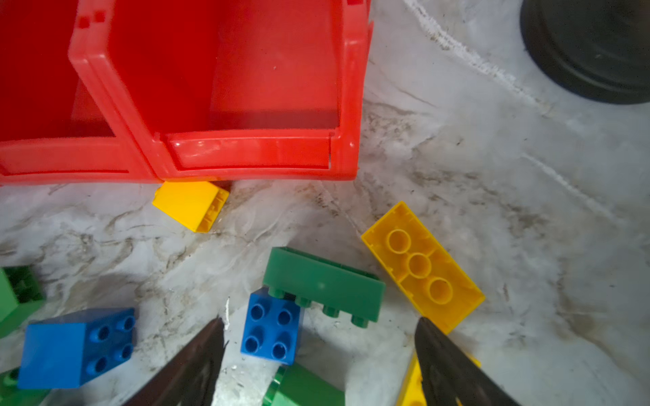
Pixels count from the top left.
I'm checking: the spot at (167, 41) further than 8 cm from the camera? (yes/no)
Yes.
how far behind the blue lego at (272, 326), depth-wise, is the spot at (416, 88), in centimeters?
3.4
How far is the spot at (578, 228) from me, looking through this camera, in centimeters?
14.0
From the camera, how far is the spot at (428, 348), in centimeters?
8.2
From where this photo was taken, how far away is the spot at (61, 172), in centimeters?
14.2
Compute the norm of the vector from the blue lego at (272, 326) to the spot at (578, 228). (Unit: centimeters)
19.4
